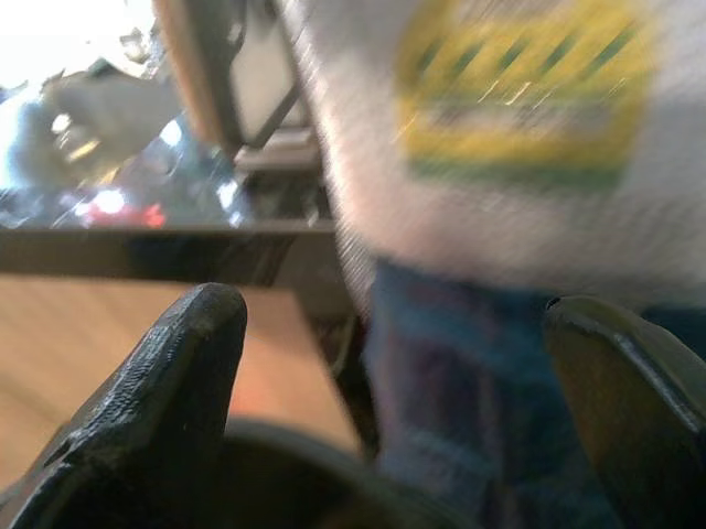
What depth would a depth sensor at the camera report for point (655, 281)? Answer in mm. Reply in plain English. Close to 189 millimetres.
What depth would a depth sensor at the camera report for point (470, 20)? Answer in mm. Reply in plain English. Close to 134 millimetres.
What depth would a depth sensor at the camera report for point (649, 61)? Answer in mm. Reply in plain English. Close to 126 millimetres.
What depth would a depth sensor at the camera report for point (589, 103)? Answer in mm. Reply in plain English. Close to 139 millimetres.
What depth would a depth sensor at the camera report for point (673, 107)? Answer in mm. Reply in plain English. Close to 132 millimetres.
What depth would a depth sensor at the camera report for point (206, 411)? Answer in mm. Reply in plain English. Close to 75 millimetres.
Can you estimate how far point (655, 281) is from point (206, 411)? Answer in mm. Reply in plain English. Somewhere around 191 millimetres.
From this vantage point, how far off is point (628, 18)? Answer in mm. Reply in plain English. 121 millimetres from the camera.
